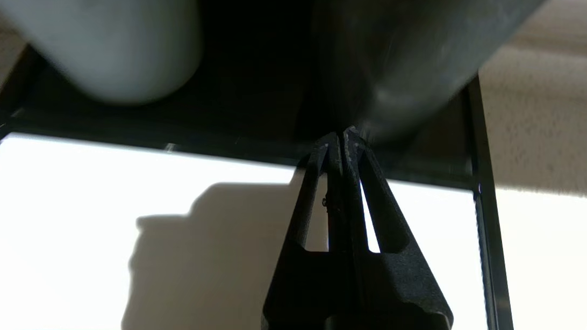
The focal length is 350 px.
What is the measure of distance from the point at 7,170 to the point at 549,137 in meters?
0.311

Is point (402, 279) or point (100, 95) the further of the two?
point (100, 95)

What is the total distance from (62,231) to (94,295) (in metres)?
0.028

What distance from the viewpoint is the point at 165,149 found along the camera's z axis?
0.148 m

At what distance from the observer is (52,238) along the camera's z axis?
0.132 m

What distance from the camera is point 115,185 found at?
0.141 meters

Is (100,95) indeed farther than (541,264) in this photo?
No

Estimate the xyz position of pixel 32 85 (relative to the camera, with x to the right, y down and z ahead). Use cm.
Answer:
(-11.4, -3.5, 15.7)

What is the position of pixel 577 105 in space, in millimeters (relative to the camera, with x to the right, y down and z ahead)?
(214, -45, 250)

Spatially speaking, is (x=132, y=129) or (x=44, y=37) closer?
(x=44, y=37)

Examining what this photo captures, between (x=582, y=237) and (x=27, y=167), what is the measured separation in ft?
0.984

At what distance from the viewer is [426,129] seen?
0.162 meters

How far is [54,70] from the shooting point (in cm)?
16.0

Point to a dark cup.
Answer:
(413,43)

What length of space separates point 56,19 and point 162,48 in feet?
0.117

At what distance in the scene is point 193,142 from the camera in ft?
0.492

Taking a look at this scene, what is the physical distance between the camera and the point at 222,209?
13.9cm

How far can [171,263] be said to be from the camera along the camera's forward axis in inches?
5.11

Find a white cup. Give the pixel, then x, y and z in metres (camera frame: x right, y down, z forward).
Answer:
(101,28), at (-0.066, -0.047, 0.123)
